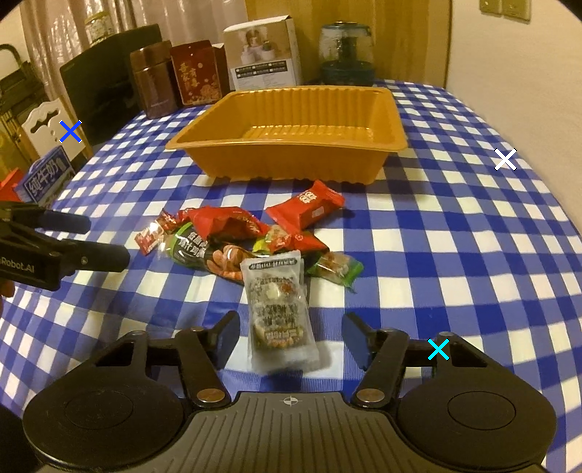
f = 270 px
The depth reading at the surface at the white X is 32.2 cm.
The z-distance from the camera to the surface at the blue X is 103.7 cm.
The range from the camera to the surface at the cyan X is 7.2 cm.
